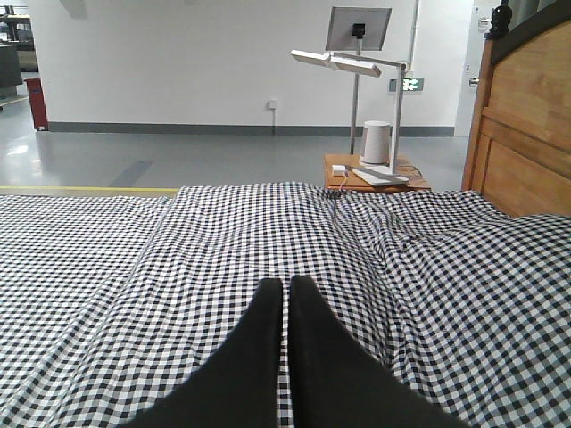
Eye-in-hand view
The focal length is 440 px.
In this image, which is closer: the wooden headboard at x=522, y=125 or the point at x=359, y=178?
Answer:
The wooden headboard at x=522, y=125
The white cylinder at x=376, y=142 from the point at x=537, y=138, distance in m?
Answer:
Approximately 0.79 metres
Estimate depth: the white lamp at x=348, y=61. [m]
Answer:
Approximately 1.50 metres
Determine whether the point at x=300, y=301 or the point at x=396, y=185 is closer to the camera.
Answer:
The point at x=300, y=301
